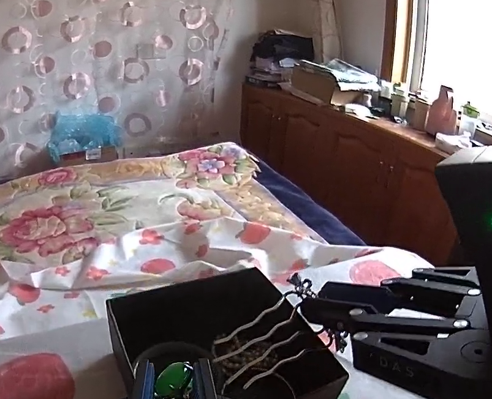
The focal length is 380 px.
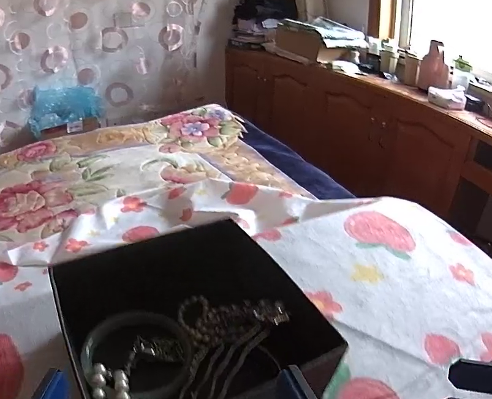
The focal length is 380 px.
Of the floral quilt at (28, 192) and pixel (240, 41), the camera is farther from pixel (240, 41).
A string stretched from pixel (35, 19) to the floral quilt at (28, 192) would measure 1.147 metres.
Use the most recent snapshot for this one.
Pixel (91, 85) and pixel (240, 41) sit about 0.895 metres from each other.
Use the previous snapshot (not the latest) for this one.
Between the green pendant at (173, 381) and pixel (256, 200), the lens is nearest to the green pendant at (173, 381).
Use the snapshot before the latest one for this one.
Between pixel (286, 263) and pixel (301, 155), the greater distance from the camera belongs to pixel (301, 155).
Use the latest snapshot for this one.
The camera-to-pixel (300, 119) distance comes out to 1.848 metres.
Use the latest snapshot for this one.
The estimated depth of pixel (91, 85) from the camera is 1.843 metres.
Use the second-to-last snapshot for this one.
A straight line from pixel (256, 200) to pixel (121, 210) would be 0.431 metres long.
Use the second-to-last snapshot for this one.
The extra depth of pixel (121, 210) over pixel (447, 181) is 0.943 metres.
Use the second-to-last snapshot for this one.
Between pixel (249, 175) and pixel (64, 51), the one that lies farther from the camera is pixel (64, 51).
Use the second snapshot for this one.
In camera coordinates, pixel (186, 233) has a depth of 0.244 metres.
